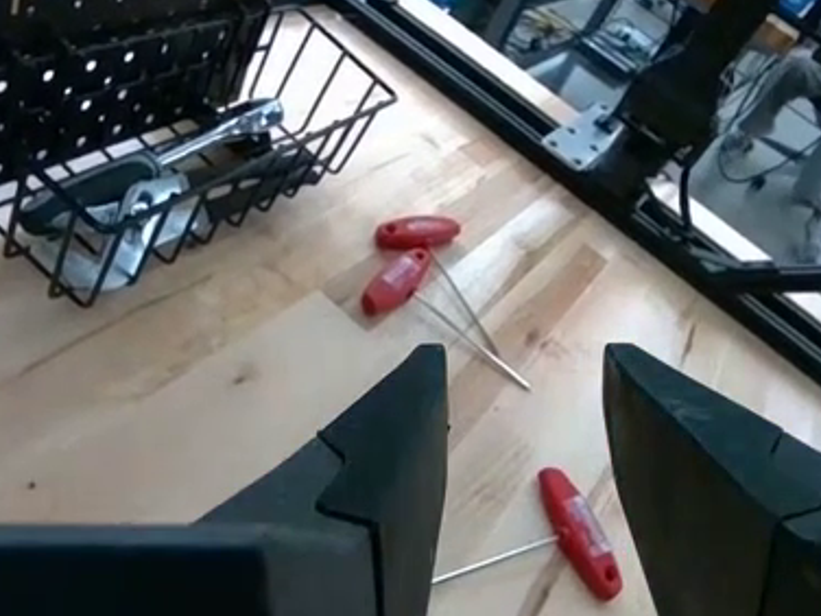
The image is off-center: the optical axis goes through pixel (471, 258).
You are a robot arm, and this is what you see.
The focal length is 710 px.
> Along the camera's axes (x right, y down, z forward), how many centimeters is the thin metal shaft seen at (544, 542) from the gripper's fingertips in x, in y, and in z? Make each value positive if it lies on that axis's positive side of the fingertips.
3.2, 14.2, 28.8
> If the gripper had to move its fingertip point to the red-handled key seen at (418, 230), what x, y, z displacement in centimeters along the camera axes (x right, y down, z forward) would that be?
-4.8, -3.9, 41.6
